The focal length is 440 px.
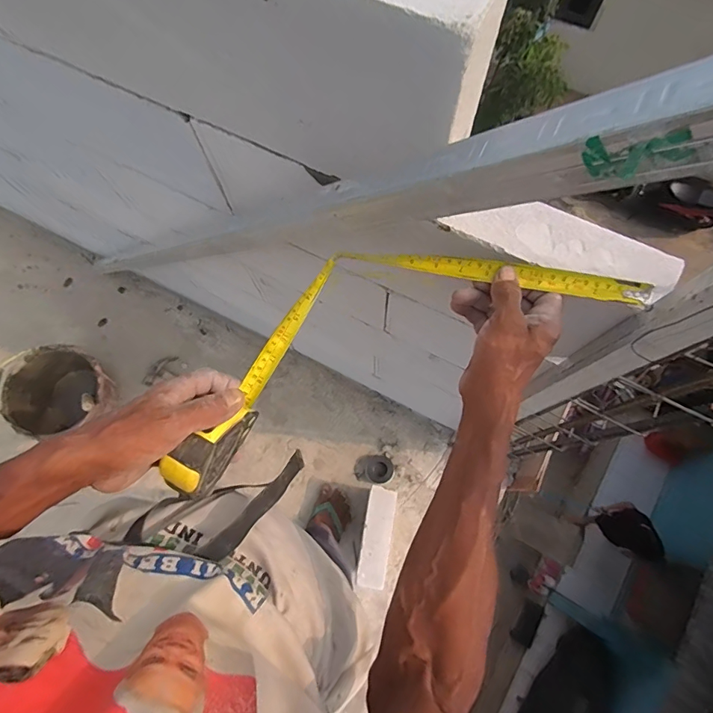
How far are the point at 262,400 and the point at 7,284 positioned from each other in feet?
3.589

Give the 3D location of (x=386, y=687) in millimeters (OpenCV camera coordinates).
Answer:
(24, 261, 347)

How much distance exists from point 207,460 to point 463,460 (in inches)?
8.95

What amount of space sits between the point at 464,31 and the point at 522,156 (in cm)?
9.8

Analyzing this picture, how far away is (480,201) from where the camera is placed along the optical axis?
0.973ft

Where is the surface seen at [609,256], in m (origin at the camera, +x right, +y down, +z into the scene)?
(0.259, -0.102, 0.452)

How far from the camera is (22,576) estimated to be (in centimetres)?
27.9

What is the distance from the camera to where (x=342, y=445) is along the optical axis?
146.4 cm

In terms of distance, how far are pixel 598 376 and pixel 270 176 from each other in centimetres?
51.0

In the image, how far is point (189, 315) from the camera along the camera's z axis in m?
1.600

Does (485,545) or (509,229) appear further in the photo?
(509,229)

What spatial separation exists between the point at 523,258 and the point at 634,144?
0.803 feet

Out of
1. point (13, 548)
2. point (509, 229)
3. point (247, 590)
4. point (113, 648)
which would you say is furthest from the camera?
point (509, 229)

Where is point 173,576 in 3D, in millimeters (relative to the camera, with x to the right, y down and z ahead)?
(-140, 168, 337)

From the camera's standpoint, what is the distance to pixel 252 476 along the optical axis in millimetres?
1409

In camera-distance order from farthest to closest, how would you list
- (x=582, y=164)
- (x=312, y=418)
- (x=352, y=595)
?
(x=312, y=418)
(x=352, y=595)
(x=582, y=164)

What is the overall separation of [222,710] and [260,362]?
0.954ft

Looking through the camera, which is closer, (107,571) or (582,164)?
(582,164)

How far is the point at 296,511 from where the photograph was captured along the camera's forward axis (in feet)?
4.523

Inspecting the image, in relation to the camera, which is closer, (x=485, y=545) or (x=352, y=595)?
(x=485, y=545)

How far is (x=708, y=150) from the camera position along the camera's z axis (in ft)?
0.644

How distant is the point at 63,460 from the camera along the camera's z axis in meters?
0.336

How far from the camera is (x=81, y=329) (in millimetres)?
1590
